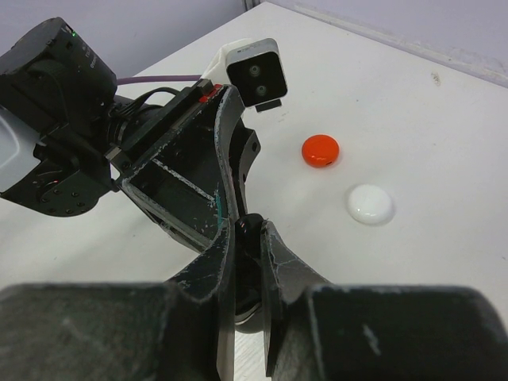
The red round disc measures 48 mm across.
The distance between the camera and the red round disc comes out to 405 mm.
